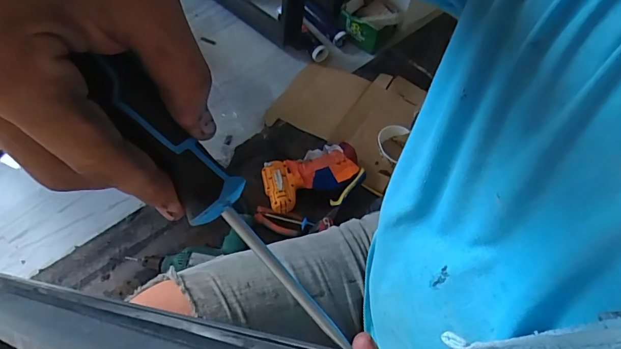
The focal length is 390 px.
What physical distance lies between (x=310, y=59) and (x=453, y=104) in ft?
2.924

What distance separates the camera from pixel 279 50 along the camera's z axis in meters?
1.154

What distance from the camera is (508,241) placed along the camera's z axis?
0.829ft

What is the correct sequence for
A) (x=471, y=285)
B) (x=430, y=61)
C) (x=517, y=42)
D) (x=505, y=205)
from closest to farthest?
(x=517, y=42)
(x=505, y=205)
(x=471, y=285)
(x=430, y=61)

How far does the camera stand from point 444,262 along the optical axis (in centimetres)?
31.5

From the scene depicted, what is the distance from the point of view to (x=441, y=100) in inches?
11.42

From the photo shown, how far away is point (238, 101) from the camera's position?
1064mm

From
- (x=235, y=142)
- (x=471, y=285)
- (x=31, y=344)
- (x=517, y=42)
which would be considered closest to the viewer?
(x=517, y=42)

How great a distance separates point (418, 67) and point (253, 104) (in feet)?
1.515

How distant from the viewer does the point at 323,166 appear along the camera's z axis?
34.41 inches

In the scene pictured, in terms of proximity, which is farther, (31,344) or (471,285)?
(31,344)

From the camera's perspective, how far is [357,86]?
1.100 meters

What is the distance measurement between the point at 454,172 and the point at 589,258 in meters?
0.105

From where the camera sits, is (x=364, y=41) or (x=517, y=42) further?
(x=364, y=41)

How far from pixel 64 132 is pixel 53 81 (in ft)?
0.053

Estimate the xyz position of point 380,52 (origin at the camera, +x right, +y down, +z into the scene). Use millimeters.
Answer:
(200, -347, 1110)

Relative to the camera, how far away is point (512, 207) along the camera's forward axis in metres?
0.243

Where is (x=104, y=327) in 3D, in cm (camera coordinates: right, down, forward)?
(-17.9, 13.3, 34.1)

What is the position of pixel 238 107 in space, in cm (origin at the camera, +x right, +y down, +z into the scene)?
(-19.1, -17.9, 104.8)

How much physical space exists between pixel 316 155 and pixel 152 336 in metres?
0.688

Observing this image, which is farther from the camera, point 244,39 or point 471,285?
point 244,39

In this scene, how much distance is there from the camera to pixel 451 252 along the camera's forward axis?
0.312 m

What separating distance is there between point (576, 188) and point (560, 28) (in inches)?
3.24
